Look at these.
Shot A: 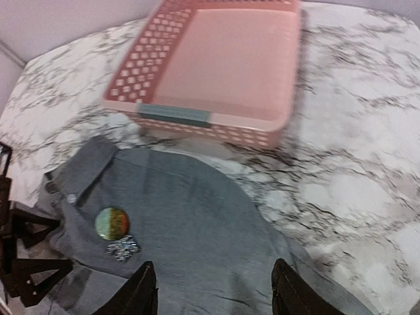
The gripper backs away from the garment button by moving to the right.
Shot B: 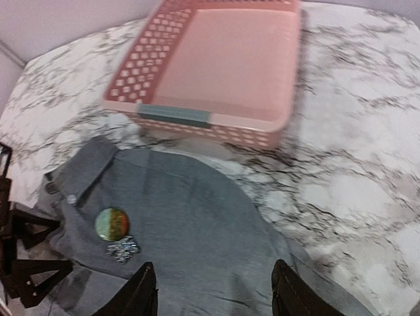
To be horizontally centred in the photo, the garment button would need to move right.
